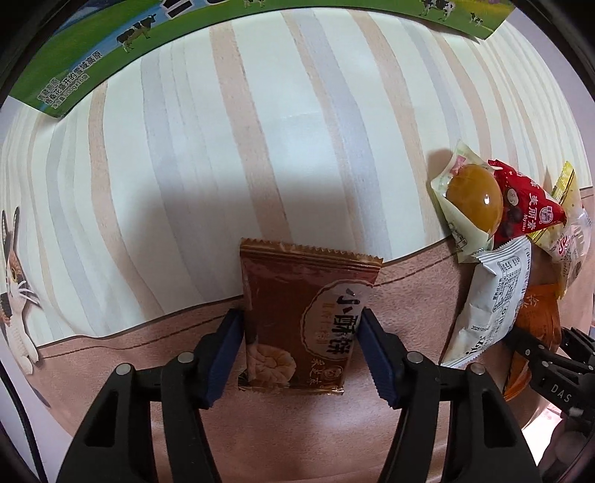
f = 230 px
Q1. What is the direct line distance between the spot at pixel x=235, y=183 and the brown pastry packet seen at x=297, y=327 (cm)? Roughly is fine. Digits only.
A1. 8

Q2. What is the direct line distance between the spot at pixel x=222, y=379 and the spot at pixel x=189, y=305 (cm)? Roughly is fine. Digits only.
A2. 6

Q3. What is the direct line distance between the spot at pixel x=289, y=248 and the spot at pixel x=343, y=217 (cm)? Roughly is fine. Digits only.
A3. 4

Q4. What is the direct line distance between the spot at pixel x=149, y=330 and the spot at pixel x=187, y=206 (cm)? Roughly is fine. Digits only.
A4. 9

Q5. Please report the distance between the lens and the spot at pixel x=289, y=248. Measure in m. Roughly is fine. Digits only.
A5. 0.09

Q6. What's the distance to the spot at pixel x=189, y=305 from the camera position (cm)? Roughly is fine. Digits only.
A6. 12

